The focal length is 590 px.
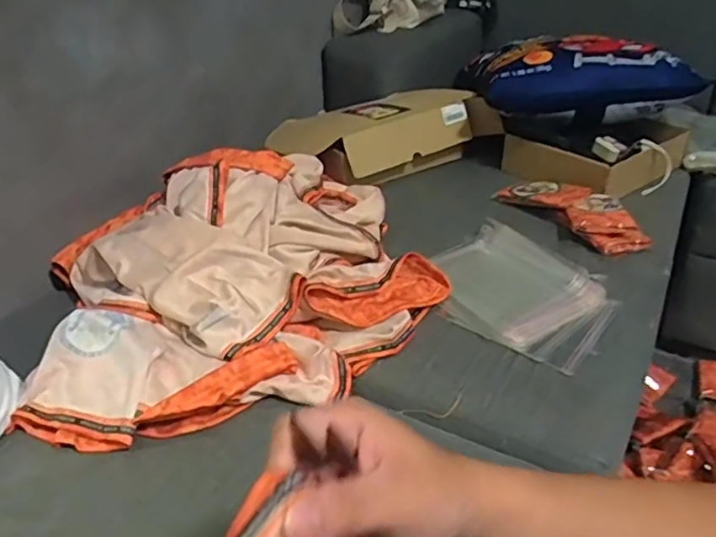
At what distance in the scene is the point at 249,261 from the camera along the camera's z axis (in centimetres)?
69.5

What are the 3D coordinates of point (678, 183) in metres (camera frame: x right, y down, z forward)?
(0.570, -0.152, 1.022)

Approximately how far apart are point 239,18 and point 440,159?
1.795 ft

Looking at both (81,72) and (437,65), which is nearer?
(81,72)

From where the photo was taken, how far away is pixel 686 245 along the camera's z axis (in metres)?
1.053

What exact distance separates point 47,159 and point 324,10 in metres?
0.678

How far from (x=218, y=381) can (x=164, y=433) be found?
6.8cm

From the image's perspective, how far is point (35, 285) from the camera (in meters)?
0.856

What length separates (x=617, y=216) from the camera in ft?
2.665

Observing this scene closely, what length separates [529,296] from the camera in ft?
2.409

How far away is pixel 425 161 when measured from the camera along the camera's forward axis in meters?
1.042

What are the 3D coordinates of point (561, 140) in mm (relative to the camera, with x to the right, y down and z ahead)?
(354, -221, 1008)

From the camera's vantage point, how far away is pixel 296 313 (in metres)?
0.686

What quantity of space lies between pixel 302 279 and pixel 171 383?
17.6cm

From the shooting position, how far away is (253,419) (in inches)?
22.91

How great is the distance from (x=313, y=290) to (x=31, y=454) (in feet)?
1.020

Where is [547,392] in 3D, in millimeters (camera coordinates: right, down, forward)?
(189, 124, 581)

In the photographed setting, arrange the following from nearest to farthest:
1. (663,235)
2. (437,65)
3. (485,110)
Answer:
(663,235) → (485,110) → (437,65)

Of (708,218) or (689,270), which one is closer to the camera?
(708,218)

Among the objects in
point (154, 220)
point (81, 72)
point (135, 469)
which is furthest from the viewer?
point (81, 72)

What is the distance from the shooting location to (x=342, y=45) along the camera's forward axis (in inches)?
49.55

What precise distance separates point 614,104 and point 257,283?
693 mm

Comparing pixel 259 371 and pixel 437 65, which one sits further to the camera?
pixel 437 65
